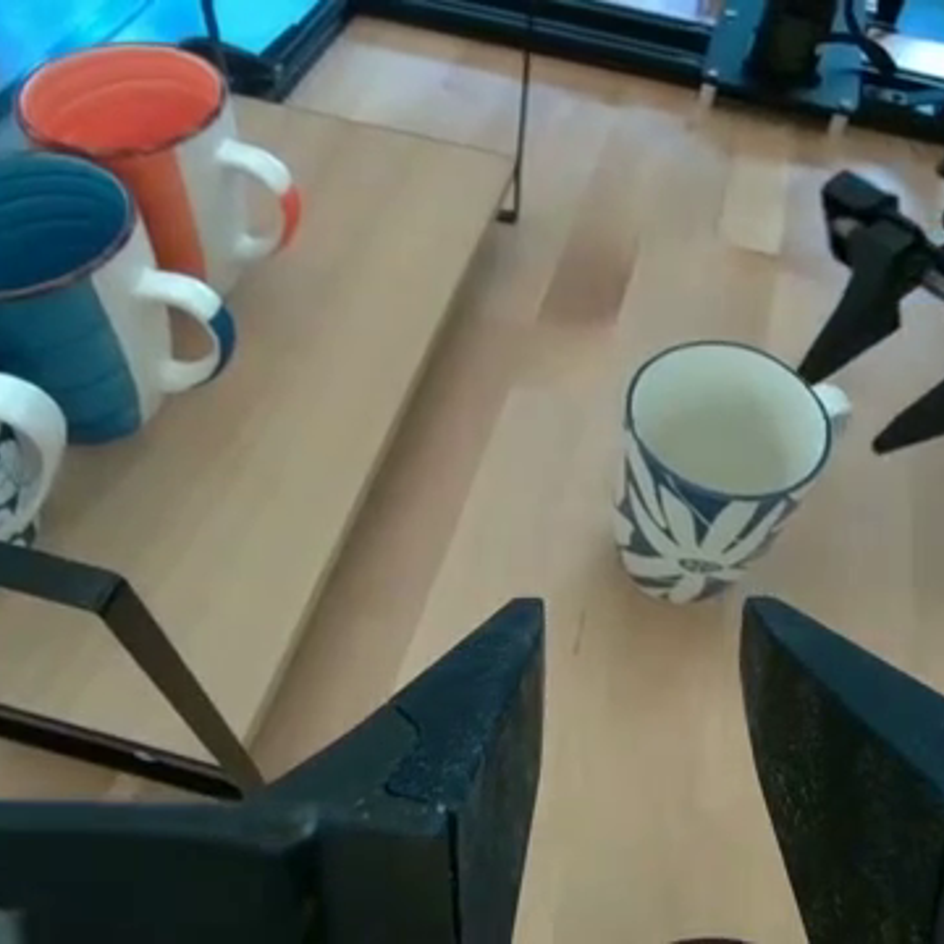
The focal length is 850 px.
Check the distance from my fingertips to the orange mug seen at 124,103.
Around 40.5cm.
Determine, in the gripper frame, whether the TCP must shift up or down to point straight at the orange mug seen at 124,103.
Up.
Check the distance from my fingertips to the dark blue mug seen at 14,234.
Around 36.5cm.
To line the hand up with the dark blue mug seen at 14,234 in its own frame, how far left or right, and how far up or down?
24.2cm left / 3.2cm up.
